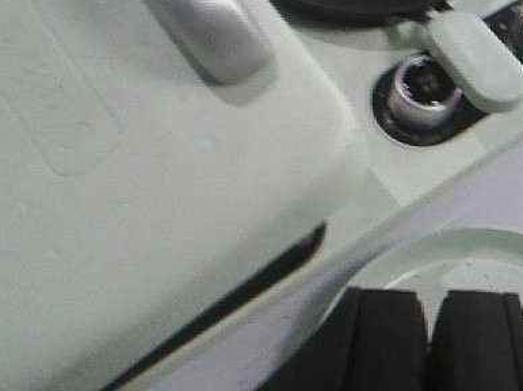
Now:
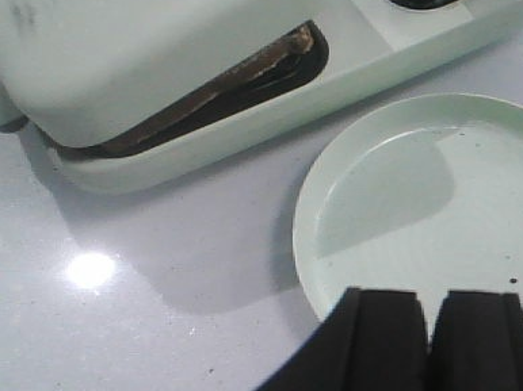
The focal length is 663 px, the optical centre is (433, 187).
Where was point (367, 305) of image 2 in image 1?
on the gripper
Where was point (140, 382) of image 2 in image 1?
out of view
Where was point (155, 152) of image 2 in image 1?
[139, 385]
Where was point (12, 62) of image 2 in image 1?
out of view
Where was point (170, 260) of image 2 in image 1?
out of view
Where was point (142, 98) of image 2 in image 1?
[127, 360]
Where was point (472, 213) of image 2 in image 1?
hidden
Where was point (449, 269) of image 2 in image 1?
out of view
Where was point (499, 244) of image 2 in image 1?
out of view
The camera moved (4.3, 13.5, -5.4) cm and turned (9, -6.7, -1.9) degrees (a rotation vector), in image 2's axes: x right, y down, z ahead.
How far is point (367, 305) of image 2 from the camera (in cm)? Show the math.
Match in image 1: it moves with the camera, so can't triangulate
Estimated depth ≈ 10.8 cm
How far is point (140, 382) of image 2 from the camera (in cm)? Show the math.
Match in image 1: out of view, so can't triangulate
Estimated depth ≈ 31.9 cm
